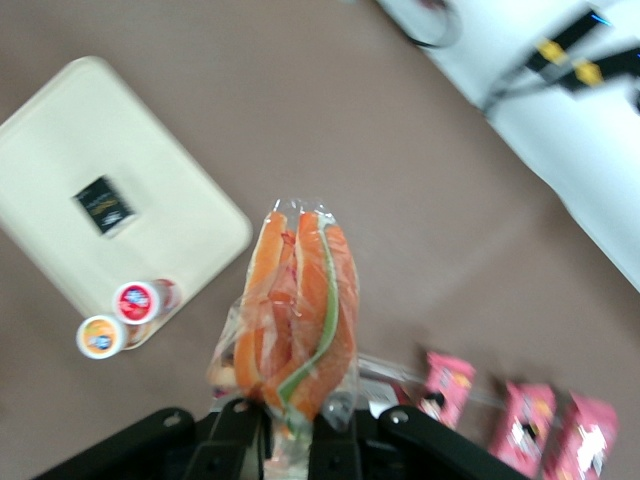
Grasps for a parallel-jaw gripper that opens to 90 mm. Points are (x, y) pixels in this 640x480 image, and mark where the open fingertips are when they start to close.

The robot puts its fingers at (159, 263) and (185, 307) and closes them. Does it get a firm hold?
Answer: No

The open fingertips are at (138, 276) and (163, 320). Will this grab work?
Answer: Yes

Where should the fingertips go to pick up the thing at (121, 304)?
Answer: [[140, 273], [153, 327]]

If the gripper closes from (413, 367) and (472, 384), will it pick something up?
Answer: Yes

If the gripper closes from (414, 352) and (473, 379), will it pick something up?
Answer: Yes

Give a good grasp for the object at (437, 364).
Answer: [[431, 410], [455, 351]]

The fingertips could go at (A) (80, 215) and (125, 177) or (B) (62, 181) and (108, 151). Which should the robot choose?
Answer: A

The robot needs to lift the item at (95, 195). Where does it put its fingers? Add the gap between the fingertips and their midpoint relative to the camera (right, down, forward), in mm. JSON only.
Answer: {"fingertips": [[93, 228], [136, 194]], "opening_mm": 80, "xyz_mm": [-306, -42, 560]}

